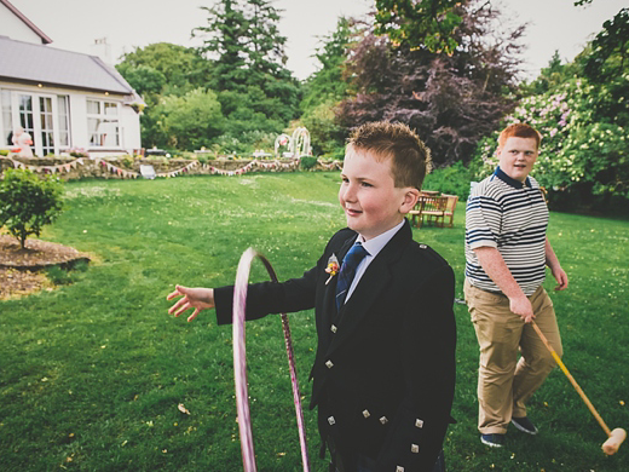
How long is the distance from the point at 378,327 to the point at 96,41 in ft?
102

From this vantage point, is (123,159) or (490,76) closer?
(123,159)

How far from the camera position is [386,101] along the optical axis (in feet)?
91.0

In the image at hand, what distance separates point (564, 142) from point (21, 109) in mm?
26407

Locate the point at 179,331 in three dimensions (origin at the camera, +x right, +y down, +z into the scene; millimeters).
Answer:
(-1845, 1299, 5863)

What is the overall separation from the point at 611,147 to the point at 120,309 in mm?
19908

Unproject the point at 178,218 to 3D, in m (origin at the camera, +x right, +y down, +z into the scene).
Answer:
(-4.34, -0.56, 13.66)

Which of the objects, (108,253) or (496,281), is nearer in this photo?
(496,281)

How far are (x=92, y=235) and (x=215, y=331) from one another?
6.46m

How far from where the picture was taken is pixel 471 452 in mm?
3695

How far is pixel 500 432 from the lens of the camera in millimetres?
3705

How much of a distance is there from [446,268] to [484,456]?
2.58m

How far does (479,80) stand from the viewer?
27.1 meters

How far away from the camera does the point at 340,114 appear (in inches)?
1158

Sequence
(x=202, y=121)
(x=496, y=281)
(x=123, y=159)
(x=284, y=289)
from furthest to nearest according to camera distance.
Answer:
(x=202, y=121)
(x=123, y=159)
(x=496, y=281)
(x=284, y=289)

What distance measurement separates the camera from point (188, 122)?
120ft

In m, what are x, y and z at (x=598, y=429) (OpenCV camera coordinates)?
(2.75, 1.87, 4.09)

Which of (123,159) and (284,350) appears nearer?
(284,350)

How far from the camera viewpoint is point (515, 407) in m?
3.92

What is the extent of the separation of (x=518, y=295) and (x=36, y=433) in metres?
4.19

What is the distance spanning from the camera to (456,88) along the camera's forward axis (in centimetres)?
2503

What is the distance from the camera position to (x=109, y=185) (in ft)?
58.1

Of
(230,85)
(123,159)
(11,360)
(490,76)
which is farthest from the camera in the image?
(230,85)
